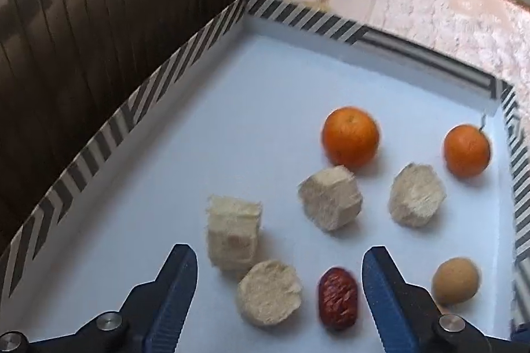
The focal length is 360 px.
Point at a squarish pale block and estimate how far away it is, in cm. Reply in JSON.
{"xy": [233, 232], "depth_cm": 14.2}
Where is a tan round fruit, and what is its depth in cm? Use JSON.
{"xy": [454, 281], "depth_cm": 14.6}
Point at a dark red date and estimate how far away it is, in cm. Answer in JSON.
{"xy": [337, 298], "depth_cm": 14.2}
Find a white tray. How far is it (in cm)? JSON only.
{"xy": [294, 92], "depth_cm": 24.1}
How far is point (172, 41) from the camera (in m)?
0.399
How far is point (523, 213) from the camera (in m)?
0.163
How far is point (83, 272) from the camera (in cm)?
15.0
